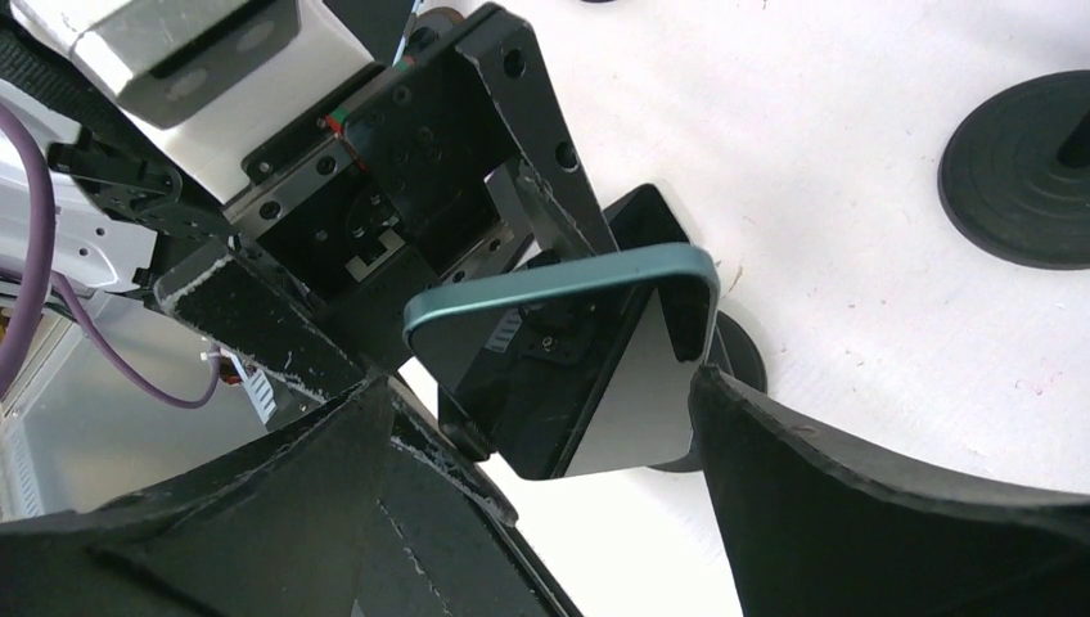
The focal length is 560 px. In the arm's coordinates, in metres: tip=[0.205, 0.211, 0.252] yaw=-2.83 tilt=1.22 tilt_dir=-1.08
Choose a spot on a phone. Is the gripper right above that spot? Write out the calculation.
Phone: pixel (558, 346)
Where the gripper would land: (540, 379)
Error right in the image ≈ 0.009 m
Error up in the image ≈ 0.006 m
Image right, in the arm's axes = (cos(yaw), sin(yaw)) = (cos(-2.83), sin(-2.83)) = (-0.952, -0.307)
Image up, in the arm's axes = (-sin(yaw), cos(yaw)) = (0.307, -0.952)
Move = error right × image right + error up × image up = 0.009 × (-0.952, -0.307) + 0.006 × (0.307, -0.952) = (-0.007, -0.008) m
New position = tip + move = (0.205, 0.211) + (-0.007, -0.008) = (0.198, 0.203) m
Distance to move = √((-0.007)² + (-0.008)²) = 0.011 m
Lined up (within 0.02 m)? 0.011 < 0.02, so yes
